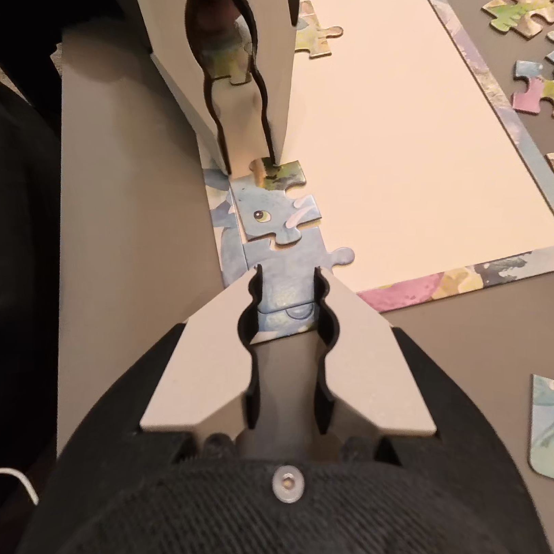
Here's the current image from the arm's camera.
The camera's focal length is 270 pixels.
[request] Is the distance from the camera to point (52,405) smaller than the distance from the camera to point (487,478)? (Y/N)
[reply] N.
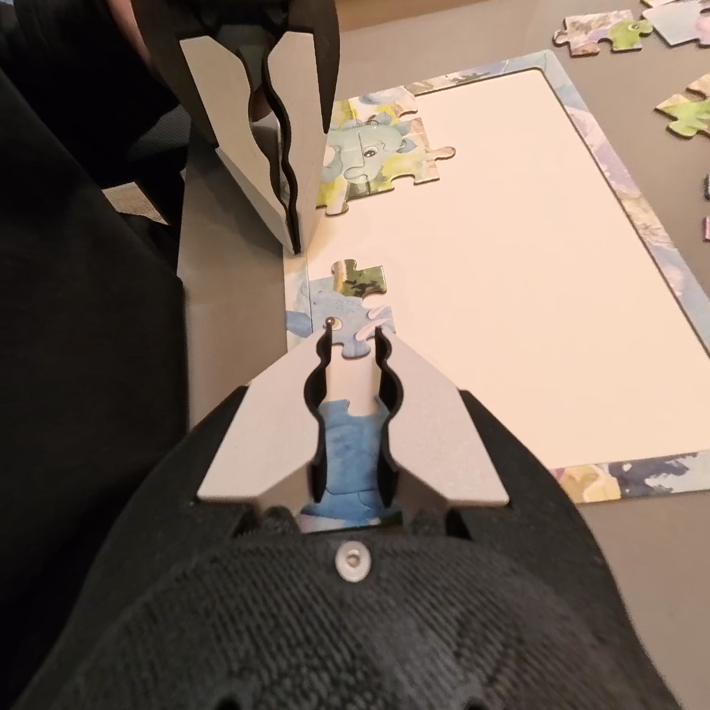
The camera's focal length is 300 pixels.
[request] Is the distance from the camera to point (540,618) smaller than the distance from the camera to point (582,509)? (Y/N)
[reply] Y.
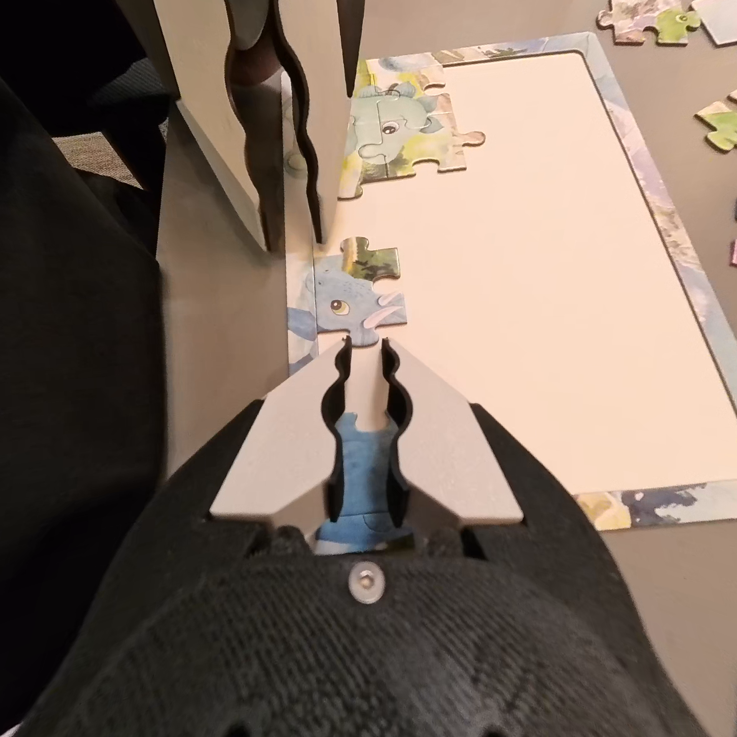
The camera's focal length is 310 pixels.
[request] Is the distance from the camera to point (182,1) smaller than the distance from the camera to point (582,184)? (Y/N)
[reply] Y.
